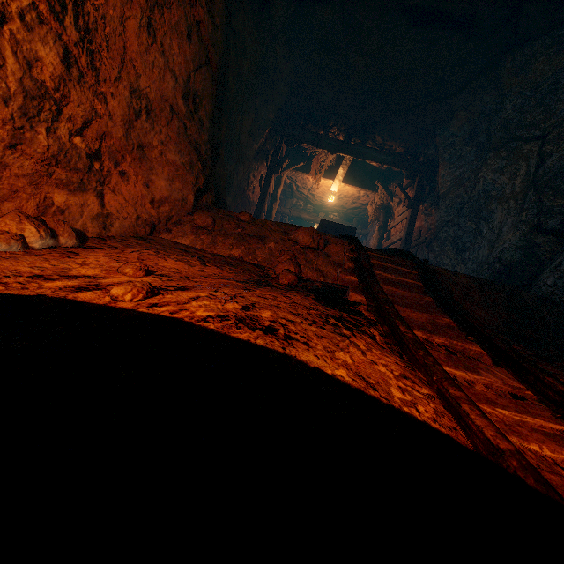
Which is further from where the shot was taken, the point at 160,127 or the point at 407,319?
the point at 160,127

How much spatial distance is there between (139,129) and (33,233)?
1.42 m

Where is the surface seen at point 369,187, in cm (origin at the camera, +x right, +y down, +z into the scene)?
(324, -350, 1041)

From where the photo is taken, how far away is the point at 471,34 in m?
5.03

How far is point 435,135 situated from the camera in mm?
7266

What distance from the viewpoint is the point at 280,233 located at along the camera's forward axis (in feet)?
10.4

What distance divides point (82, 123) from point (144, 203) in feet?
2.60

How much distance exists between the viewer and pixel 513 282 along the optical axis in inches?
153

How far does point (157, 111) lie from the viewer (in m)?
2.67

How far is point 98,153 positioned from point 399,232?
9234 mm

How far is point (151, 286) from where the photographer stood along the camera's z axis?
131cm

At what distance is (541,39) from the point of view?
4.76 m

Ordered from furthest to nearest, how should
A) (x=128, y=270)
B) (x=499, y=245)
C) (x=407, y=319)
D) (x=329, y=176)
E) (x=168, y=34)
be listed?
(x=329, y=176)
(x=499, y=245)
(x=168, y=34)
(x=407, y=319)
(x=128, y=270)

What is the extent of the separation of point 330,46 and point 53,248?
6733 mm

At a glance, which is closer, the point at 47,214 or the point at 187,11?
the point at 47,214

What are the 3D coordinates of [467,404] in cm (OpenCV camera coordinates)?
(65, 43, 98)

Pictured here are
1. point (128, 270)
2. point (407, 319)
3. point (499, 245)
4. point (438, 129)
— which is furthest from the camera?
point (438, 129)

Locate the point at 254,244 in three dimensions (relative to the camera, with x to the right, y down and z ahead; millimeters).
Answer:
(-295, -398, 3000)

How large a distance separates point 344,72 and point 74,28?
6.21 metres

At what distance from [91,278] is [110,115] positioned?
160 centimetres

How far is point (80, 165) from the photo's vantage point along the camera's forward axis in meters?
2.16

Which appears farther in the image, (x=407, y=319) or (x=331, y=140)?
(x=331, y=140)

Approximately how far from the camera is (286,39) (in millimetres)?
5992
